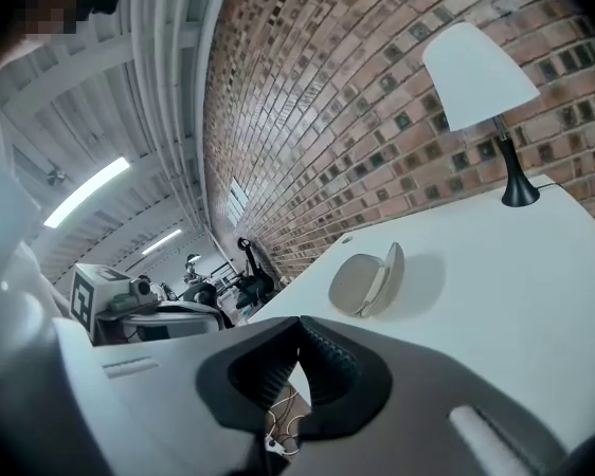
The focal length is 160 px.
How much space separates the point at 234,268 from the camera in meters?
3.81

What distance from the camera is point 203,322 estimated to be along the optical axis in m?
0.13

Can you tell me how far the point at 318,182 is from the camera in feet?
2.50

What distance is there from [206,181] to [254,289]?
200.4 cm

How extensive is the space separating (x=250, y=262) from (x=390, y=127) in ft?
6.52

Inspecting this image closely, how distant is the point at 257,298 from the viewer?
195.8 cm

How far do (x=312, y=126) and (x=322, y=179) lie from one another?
9.50 inches

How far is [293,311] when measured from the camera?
41.9 cm

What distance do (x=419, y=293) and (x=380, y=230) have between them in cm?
37.1

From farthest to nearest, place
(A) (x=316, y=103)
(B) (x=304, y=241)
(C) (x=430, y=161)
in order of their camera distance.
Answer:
(B) (x=304, y=241), (A) (x=316, y=103), (C) (x=430, y=161)

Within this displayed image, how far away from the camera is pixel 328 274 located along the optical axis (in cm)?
49.9

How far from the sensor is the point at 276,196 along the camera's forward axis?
1.11 metres

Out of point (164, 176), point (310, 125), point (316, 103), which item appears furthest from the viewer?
point (164, 176)

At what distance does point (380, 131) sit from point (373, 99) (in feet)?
0.35

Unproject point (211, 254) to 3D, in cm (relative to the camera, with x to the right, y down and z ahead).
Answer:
(-238.3, 45.0, 410.1)

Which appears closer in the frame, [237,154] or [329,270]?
[329,270]

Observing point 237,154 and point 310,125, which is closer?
point 310,125

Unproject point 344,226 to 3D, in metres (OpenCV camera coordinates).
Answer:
(0.239, -0.057, 0.790)

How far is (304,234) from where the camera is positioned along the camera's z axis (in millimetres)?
1111

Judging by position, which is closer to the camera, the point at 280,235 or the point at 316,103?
the point at 316,103

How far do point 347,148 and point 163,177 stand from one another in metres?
3.47

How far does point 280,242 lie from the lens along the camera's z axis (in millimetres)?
1510

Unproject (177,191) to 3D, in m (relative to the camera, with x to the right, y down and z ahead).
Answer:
(-2.317, -0.891, 2.611)
